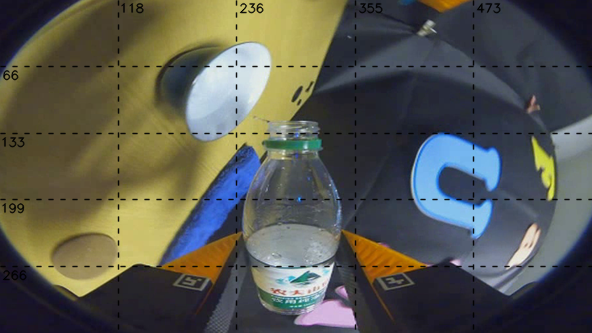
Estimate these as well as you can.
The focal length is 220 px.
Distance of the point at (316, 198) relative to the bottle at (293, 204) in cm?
1.4 centimeters

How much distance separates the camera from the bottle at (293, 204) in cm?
11.5 centimeters

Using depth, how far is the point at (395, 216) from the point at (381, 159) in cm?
21.8 centimeters

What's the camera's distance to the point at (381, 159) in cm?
66.6 centimeters

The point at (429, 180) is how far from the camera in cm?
57.9 centimeters

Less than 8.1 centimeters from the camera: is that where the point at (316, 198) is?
no

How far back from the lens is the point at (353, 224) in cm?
56.9 centimeters

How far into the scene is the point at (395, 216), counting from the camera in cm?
54.9 centimeters

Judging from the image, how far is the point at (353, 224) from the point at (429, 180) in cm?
28.6 centimeters

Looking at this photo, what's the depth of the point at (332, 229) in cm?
12.0 centimeters

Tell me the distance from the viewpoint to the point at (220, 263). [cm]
10.1 centimeters

